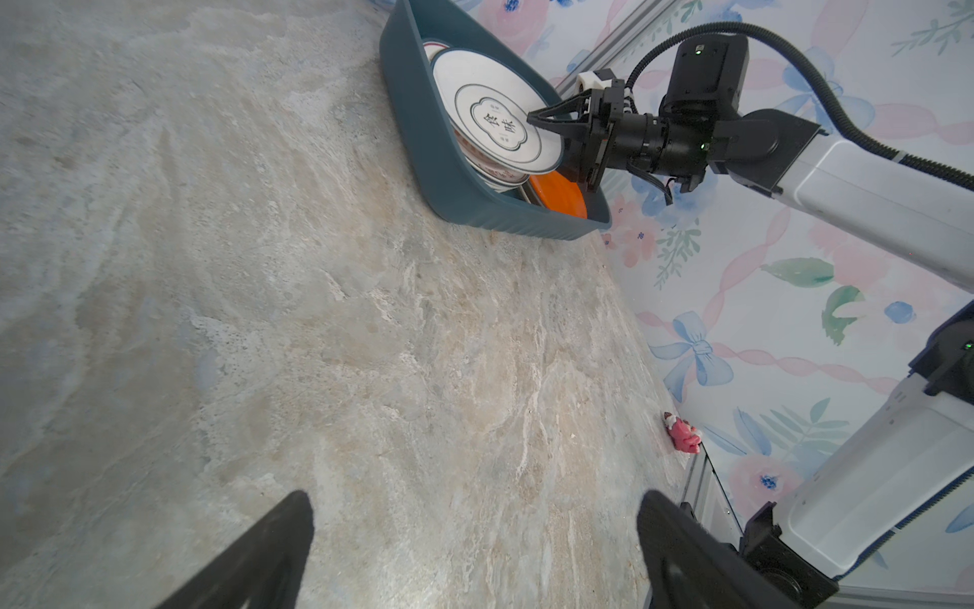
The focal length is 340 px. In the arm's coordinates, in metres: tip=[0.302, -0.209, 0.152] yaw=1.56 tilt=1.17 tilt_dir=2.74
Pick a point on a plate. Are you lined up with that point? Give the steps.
Plate: at (488, 98)
Where the gripper would land if lowered vertically: (305, 518)
Gap right in the image ≈ 0.086 m
Gap up in the image ≈ 0.415 m
Image right, in the arm's axes = (cos(yaw), sin(yaw)) = (cos(1.56), sin(1.56)) = (0.011, 1.000)
Image up, in the arm's axes = (-sin(yaw), cos(yaw)) = (-1.000, 0.011)
Move = gap right × image right + gap up × image up = 0.086 × (0.011, 1.000) + 0.415 × (-1.000, 0.011) = (-0.414, 0.091) m
Target = tip + move = (0.302, -0.209) + (-0.414, 0.091) = (-0.112, -0.118) m
Length of the move = √((-0.414)² + 0.091²) = 0.424 m
Lined up (within 0.02 m)? 0.424 ≥ 0.02, so no
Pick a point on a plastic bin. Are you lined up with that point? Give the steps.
Plastic bin: at (461, 199)
Where the gripper would land if lowered vertically: (305, 518)
Gap right in the image ≈ 0.061 m
Gap up in the image ≈ 0.240 m
Image right, in the arm's axes = (cos(yaw), sin(yaw)) = (cos(1.56), sin(1.56)) = (0.011, 1.000)
Image up, in the arm's axes = (-sin(yaw), cos(yaw)) = (-1.000, 0.011)
Move = gap right × image right + gap up × image up = 0.061 × (0.011, 1.000) + 0.240 × (-1.000, 0.011) = (-0.239, 0.064) m
Target = tip + move = (0.302, -0.209) + (-0.239, 0.064) = (0.063, -0.145) m
Length of the move = √((-0.239)² + 0.064²) = 0.247 m
Lined up (within 0.02 m)? 0.247 ≥ 0.02, so no
